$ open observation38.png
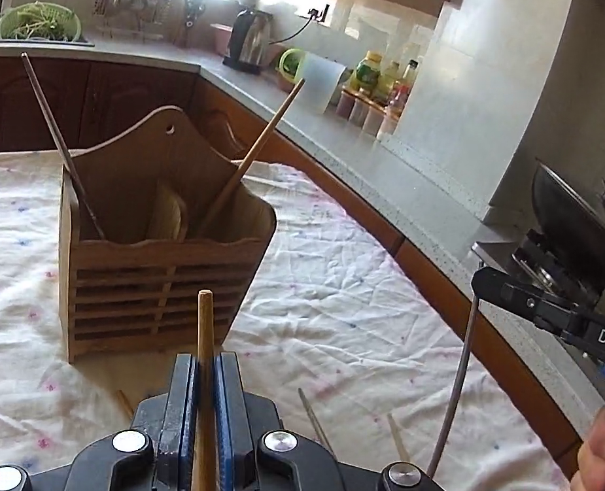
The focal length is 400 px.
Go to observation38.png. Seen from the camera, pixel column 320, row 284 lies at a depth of forty-nine centimetres.
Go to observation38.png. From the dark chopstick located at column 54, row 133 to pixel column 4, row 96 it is one hundred three centimetres.
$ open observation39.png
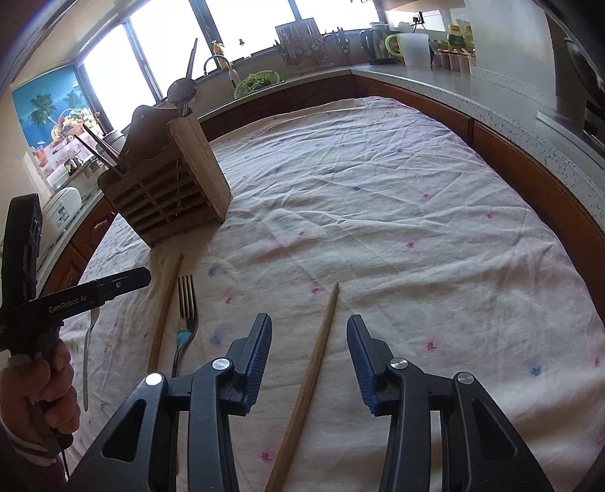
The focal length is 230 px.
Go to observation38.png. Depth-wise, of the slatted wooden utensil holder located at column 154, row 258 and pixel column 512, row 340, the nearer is the slatted wooden utensil holder located at column 154, row 258.
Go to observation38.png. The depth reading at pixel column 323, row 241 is sixty centimetres.
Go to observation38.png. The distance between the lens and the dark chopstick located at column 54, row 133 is twenty-one centimetres.
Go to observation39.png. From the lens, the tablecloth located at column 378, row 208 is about twenty-one centimetres away.
